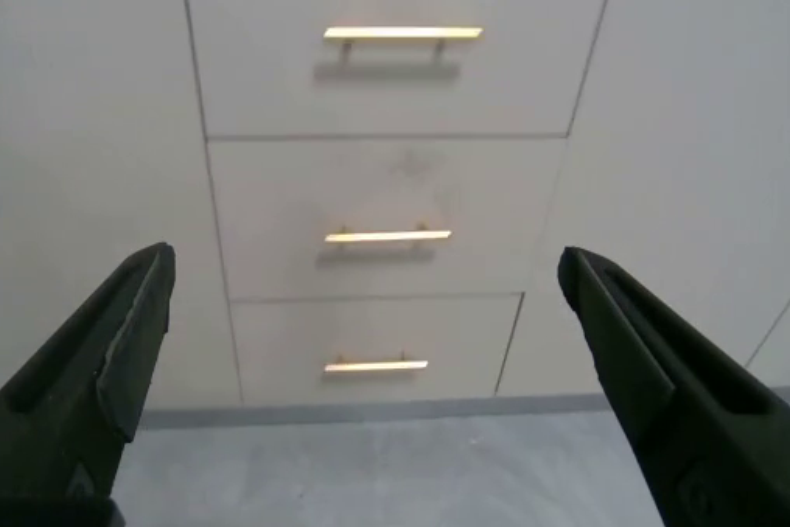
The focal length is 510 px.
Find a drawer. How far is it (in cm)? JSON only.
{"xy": [290, 86], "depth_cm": 53.1}
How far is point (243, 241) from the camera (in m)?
0.64
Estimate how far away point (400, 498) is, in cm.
77.6
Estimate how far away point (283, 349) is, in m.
0.77
